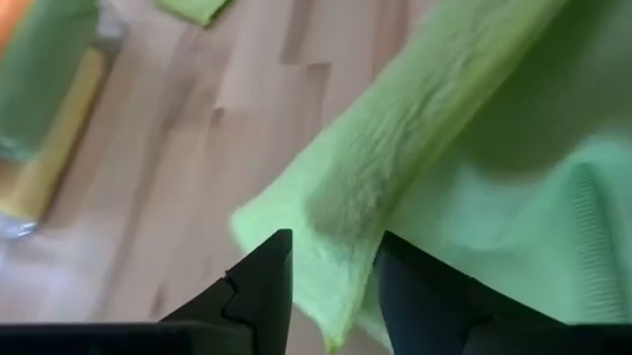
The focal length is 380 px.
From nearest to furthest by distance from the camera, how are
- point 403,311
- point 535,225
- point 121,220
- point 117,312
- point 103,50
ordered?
1. point 403,311
2. point 535,225
3. point 117,312
4. point 121,220
5. point 103,50

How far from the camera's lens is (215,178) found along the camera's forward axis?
0.276 meters

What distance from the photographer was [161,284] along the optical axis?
25.1 cm

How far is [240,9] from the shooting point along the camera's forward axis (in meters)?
0.342

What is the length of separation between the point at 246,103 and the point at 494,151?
0.180 m

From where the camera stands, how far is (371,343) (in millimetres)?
213

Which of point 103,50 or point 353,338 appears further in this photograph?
point 103,50

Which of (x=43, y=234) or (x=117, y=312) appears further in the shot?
(x=43, y=234)

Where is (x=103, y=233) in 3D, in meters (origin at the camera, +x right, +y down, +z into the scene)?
(-0.159, 0.042, 0.276)

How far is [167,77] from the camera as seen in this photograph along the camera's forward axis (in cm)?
32.7

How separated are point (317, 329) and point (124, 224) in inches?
6.41

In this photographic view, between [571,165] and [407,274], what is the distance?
0.182 meters

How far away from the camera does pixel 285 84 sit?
298 mm

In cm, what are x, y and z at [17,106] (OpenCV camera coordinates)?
(-21.4, -5.1, 25.9)

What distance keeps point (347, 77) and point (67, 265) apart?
252 mm

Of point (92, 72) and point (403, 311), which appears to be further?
point (92, 72)

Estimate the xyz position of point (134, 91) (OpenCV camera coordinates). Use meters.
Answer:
(-0.161, -0.076, 0.328)

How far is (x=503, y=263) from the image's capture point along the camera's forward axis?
0.706ft

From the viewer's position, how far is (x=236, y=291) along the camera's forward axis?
0.068 metres

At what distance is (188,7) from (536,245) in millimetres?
343

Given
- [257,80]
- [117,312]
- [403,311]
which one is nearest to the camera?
[403,311]

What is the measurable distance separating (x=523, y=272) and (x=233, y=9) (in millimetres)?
309

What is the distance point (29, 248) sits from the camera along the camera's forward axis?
11.17 inches
